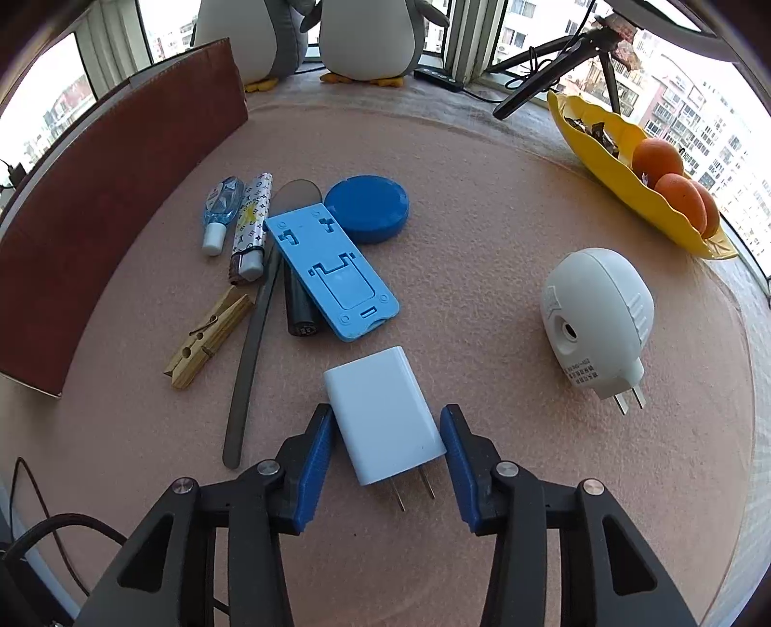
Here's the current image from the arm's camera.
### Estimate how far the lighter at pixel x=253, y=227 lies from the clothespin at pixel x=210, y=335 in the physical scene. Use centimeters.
6.5 cm

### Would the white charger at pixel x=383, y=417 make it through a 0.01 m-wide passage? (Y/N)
N

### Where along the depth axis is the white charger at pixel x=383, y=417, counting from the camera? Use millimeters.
107 mm

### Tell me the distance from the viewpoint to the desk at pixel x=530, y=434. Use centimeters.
12.7 cm

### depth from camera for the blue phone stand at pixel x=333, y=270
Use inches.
5.4 in

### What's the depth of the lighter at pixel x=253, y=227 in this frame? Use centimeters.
14.7 cm

